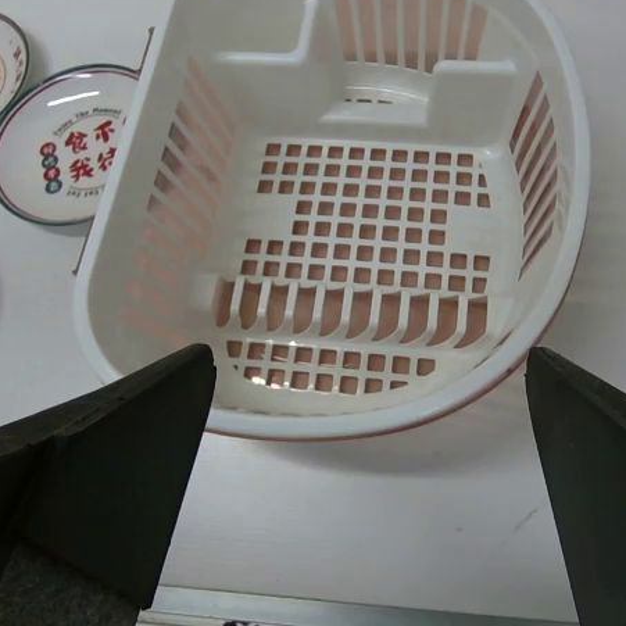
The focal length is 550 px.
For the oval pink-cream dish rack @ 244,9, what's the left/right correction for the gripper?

Probably 125 millimetres left.

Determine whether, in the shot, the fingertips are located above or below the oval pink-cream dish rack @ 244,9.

The fingertips appear below the oval pink-cream dish rack @ 244,9 in the shot.

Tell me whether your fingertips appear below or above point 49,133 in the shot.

The fingertips appear below point 49,133 in the shot.

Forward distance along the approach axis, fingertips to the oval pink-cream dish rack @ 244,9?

Roughly 419 millimetres.

